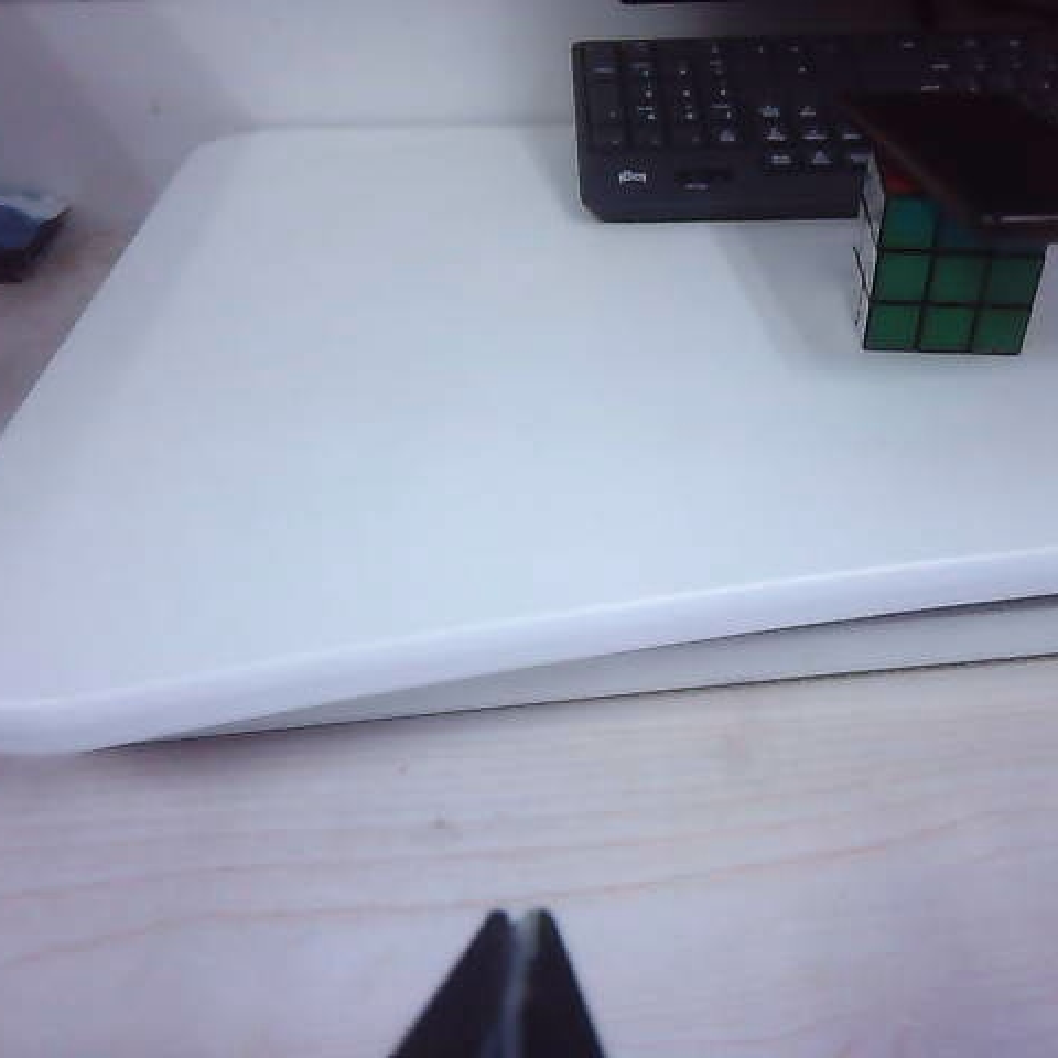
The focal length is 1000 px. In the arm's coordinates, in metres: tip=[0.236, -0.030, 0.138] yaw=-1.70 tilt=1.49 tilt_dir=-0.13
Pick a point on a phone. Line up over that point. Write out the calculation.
Phone: pixel (1017, 177)
Spot straight below the gripper: below the picture
Gap right in the picture ≈ 0.136 m
Gap up in the picture ≈ 0.286 m
Picture right, in the arm's axes = (cos(yaw), sin(yaw)) = (cos(-1.70), sin(-1.70)) = (-0.129, -0.992)
Picture up, in the arm's axes = (-sin(yaw), cos(yaw)) = (0.992, -0.129)
Move = gap right × picture right + gap up × picture up = 0.136 × (-0.129, -0.992) + 0.286 × (0.992, -0.129) = (0.266, -0.172) m
Target = tip + move = (0.236, -0.030) + (0.266, -0.172) = (0.502, -0.202) m
Length of the move = √(0.266² + (-0.172)²) = 0.317 m
Lined up already (within 0.02 m)? 0.317 ≥ 0.02, so no
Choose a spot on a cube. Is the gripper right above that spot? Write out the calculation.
Cube: pixel (940, 287)
Spot straight below the gripper: below the picture
Gap right in the picture ≈ 0.121 m
Gap up in the picture ≈ 0.295 m
Picture right, in the arm's axes = (cos(yaw), sin(yaw)) = (cos(-1.70), sin(-1.70)) = (-0.129, -0.992)
Picture up, in the arm's axes = (-sin(yaw), cos(yaw)) = (0.992, -0.129)
Move = gap right × picture right + gap up × picture up = 0.121 × (-0.129, -0.992) + 0.295 × (0.992, -0.129) = (0.277, -0.158) m
Target = tip + move = (0.236, -0.030) + (0.277, -0.158) = (0.513, -0.188) m
Length of the move = √(0.277² + (-0.158)²) = 0.319 m
Lined up (within 0.02 m)? 0.319 ≥ 0.02, so no
